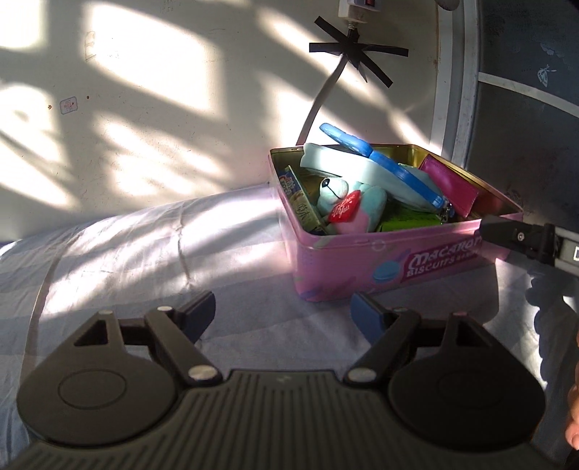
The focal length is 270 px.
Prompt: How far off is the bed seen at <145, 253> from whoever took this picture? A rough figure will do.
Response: 0.32 m

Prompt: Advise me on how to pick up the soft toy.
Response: Grasp its body gently and lift straight up.

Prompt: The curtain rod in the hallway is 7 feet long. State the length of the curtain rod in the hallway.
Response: The curtain rod in the hallway is 7 feet long.

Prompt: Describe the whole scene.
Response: An open pink tin holding a soft toy, a blue-handled item and other odds and ends sits on a pale cloth surface beside a white wall. Patches of sunlight and shadow fall across the wall and cloth. Two black gripper fingers reach in from the bottom of the view.

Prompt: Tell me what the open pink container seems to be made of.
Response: It seems to be made of thin painted metal, with a shiny gold-coloured inside.

